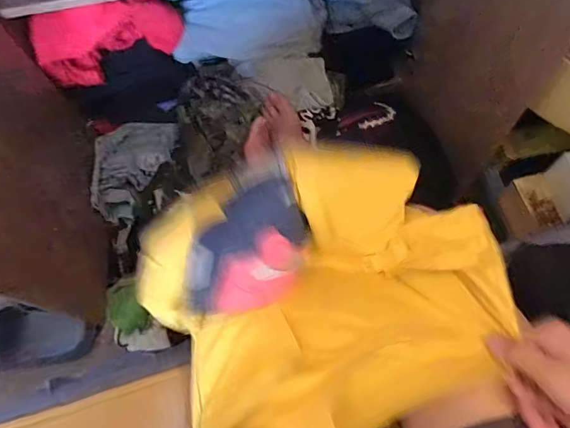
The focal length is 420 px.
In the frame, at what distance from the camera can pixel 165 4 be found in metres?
0.925

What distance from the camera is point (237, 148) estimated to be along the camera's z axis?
0.909m

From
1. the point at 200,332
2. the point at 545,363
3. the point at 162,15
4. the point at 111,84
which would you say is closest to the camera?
the point at 545,363

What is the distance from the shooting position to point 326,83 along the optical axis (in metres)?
0.948

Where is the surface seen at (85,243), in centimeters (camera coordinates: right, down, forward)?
(-43.3, 5.9, 101.6)

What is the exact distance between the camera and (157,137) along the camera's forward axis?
1.076 metres

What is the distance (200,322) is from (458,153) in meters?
0.705

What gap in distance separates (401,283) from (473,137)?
22.80 inches

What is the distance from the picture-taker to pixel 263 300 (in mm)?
417

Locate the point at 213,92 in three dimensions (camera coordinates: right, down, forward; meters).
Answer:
(-0.153, -0.271, 0.929)

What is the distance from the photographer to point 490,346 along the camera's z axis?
1.206 feet

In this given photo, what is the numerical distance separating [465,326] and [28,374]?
2.690 ft

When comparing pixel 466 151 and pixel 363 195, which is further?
pixel 466 151

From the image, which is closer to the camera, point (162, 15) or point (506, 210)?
point (506, 210)

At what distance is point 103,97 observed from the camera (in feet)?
3.418

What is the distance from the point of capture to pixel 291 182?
46.0 centimetres

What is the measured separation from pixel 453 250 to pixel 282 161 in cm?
20.5

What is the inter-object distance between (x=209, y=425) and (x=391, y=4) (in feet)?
3.051

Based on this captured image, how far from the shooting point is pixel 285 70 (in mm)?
949

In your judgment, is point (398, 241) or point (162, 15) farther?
point (162, 15)

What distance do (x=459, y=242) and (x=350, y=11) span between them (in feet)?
2.519

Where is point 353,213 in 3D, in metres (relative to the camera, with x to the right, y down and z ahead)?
(0.078, -0.002, 0.460)

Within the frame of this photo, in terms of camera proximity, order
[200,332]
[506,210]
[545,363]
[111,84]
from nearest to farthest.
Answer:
[545,363] → [200,332] → [506,210] → [111,84]
